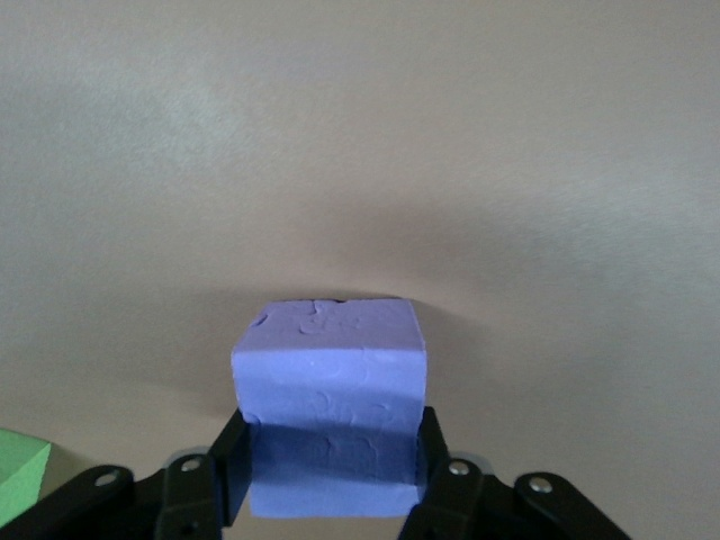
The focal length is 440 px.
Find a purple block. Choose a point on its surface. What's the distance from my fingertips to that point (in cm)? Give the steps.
Where the fingertips would meet: at (336, 439), depth ≈ 16.4 cm
Purple block: at (329, 371), depth ≈ 13.5 cm
Ahead = object depth - fingertip depth = 13.5 - 16.4 = -2.9 cm
Right of the fingertips ≈ 0.0 cm
Down from the fingertips ≈ -3.2 cm
Total distance = √(ahead² + right² + down²) = √((-2.9)² + 0.0² + (-3.2)²) = 4.3 cm
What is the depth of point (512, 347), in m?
0.196
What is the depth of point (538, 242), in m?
0.186
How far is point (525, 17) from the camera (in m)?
0.168
